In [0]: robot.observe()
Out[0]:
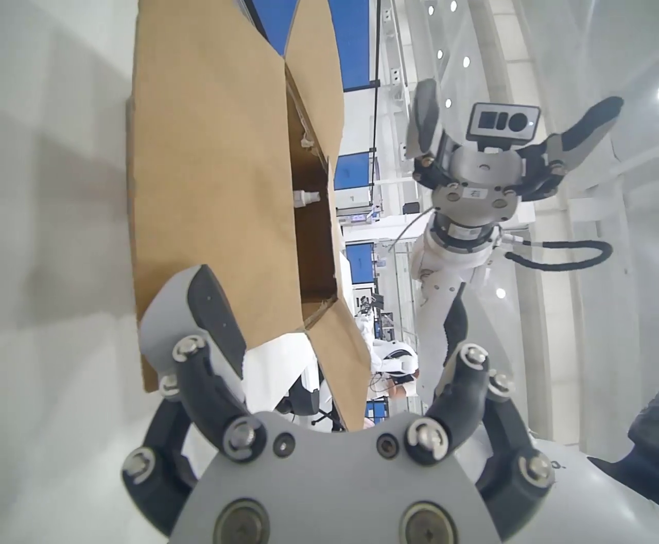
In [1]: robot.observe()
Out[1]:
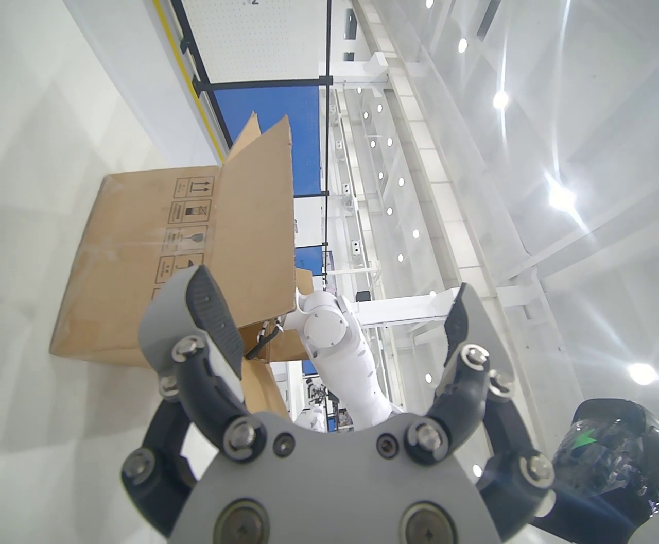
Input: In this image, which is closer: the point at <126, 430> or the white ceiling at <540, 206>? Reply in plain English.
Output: The point at <126, 430>, I think.
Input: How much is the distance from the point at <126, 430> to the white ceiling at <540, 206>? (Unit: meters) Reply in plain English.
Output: My estimate is 5.16 metres.
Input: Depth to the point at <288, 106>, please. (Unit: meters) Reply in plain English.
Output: I'd say 2.23 metres.
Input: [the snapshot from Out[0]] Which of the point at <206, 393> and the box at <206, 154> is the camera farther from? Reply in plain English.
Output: It's the box at <206, 154>.
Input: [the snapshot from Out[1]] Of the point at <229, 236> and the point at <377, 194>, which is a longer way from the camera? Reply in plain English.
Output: It's the point at <377, 194>.
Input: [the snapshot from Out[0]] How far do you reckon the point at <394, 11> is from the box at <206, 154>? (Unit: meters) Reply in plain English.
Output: Roughly 7.55 metres in a straight line.
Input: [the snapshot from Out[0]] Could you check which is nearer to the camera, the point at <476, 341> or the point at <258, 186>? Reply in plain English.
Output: The point at <476, 341>, I think.
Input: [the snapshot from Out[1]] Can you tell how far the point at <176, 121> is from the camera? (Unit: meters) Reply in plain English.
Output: Roughly 1.67 metres.
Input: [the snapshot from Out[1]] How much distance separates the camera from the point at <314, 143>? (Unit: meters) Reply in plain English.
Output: Depth: 2.57 metres.
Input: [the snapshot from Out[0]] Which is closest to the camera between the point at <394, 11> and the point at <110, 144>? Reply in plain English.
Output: The closer one is the point at <110, 144>.
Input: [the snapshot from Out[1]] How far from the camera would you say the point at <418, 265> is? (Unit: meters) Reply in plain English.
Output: Estimated at 5.97 metres.
